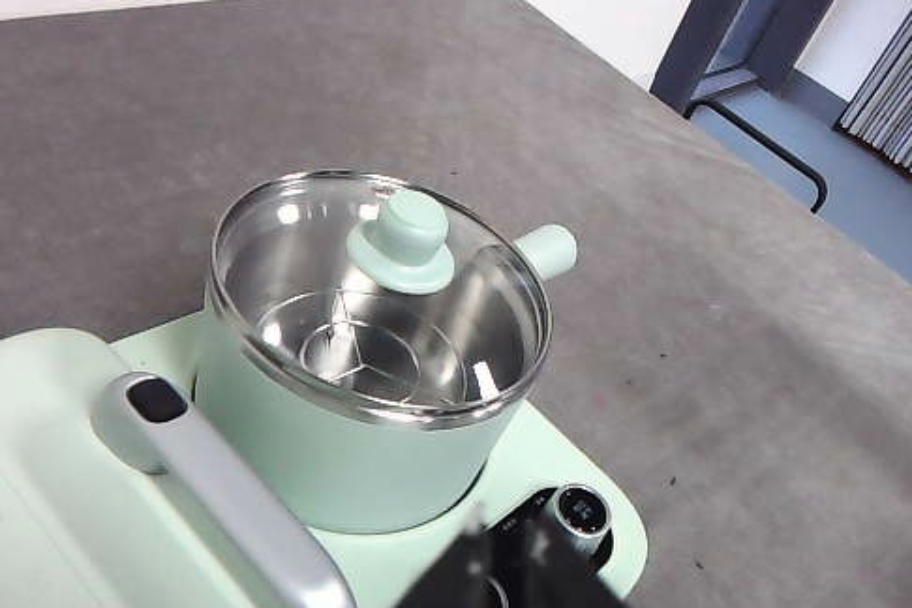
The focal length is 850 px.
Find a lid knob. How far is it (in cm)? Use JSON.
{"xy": [396, 246], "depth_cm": 36.1}
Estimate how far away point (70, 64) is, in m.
0.661
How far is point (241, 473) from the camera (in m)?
0.316
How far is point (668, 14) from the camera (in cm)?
157.6
